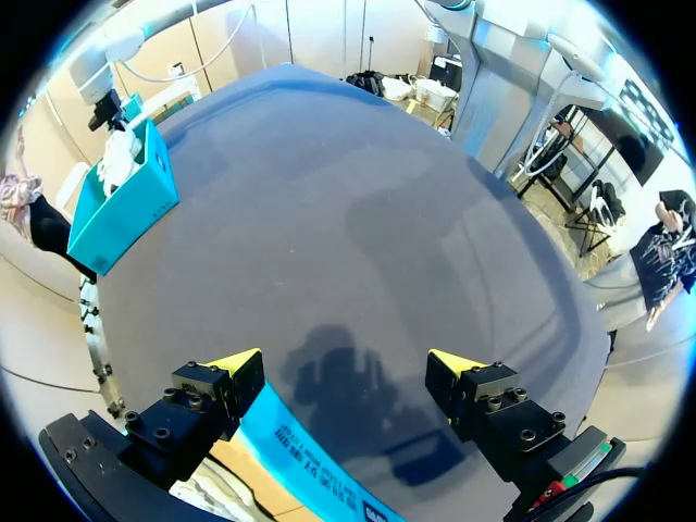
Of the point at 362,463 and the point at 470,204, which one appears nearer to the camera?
the point at 362,463

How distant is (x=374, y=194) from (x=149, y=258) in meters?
0.485

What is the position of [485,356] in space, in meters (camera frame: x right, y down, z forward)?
(0.222, 0.143, 0.297)

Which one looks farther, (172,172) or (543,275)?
(172,172)

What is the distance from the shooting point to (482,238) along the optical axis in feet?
1.246

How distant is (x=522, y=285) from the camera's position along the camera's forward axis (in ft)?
1.129

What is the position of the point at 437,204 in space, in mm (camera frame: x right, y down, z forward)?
(176, -118, 406)

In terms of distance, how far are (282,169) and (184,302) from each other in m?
0.324

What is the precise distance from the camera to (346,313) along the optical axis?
0.324 meters

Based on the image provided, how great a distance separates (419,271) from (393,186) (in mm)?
178

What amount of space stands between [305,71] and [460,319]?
1.039m

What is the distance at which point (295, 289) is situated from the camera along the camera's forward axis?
337 millimetres

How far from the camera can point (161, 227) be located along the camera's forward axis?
382 millimetres

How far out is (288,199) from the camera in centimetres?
40.3

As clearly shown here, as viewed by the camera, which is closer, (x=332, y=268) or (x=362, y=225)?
(x=332, y=268)

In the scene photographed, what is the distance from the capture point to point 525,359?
0.290 m

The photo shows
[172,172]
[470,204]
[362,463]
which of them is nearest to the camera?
[362,463]

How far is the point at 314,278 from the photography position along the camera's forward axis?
0.344m

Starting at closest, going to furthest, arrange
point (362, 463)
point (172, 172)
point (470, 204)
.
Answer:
point (362, 463) < point (470, 204) < point (172, 172)

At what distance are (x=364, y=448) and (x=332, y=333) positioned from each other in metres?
0.180

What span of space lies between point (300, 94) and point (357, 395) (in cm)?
82.1

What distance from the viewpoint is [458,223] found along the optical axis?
1.282 ft

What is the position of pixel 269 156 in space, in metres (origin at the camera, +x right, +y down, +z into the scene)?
(-0.173, -0.248, 0.455)
